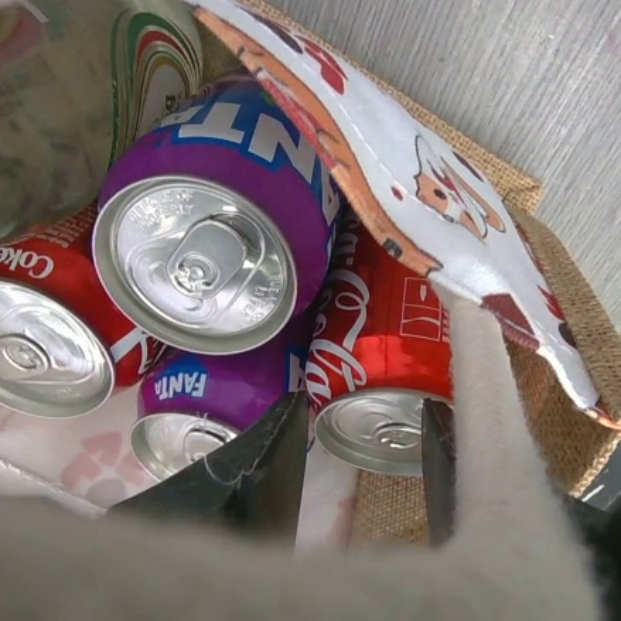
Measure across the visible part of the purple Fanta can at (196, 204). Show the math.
Real size ≈ 5.9 cm
Opposite edges: (141, 138), (290, 316)
Apparent size = √((290 − 141)² + (316 − 138)²) = 232 px
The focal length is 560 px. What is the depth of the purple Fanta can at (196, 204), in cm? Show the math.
Depth = focal length × real size ÷ apparent size = 560 × 5.9 ÷ 232 = 14.2 cm
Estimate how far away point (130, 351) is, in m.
0.18
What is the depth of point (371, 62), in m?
0.22
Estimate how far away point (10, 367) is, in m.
0.17
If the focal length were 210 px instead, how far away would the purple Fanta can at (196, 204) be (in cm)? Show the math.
Depth = focal length × real size ÷ apparent size = 210 × 5.9 ÷ 232 = 5.3 cm
